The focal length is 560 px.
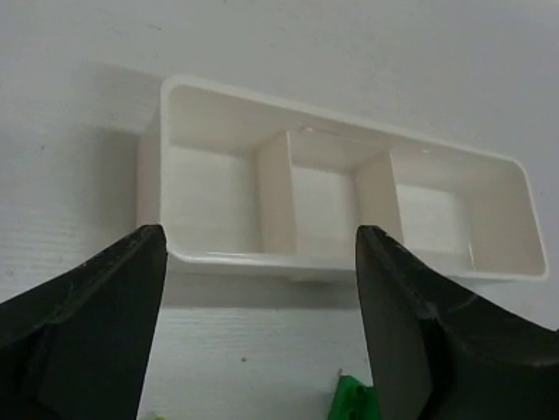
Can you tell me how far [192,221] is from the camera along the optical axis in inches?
13.04

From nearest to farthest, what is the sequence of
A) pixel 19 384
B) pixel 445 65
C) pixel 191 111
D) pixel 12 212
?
pixel 19 384, pixel 12 212, pixel 191 111, pixel 445 65

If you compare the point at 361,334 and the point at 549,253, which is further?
the point at 549,253

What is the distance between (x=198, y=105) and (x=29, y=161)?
92 mm

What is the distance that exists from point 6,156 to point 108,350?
0.220 meters

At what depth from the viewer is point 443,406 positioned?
2.96 inches

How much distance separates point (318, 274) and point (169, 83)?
0.471 feet

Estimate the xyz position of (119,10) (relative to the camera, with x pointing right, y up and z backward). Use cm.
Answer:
(-10.1, 12.6, -34.7)

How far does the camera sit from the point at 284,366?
0.341 m

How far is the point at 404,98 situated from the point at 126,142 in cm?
25.9

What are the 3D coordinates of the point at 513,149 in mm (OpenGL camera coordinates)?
(236, 61, -555)

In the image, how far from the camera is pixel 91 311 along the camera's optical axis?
3.70 inches

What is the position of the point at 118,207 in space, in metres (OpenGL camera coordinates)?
(-0.089, 0.002, -0.312)

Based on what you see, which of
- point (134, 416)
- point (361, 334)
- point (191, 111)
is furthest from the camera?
point (361, 334)

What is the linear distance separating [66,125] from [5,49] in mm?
52

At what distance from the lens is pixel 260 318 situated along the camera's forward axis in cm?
34.1

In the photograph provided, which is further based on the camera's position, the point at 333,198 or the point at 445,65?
the point at 445,65

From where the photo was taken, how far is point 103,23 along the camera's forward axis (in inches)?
13.34

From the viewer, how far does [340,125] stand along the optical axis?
34.3cm

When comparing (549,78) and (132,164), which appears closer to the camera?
(132,164)

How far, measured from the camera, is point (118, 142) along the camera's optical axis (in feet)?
1.057

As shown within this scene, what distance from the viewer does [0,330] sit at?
80 millimetres

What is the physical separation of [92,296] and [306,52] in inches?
14.34
